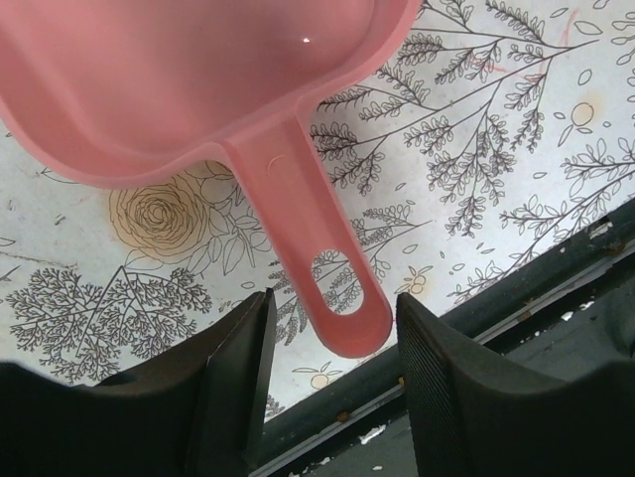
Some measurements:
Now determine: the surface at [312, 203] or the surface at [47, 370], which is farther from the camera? surface at [47, 370]
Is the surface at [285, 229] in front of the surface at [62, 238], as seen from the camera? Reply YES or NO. YES
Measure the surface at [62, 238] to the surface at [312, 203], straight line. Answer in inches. 4.2
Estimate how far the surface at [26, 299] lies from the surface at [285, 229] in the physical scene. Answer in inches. 4.8
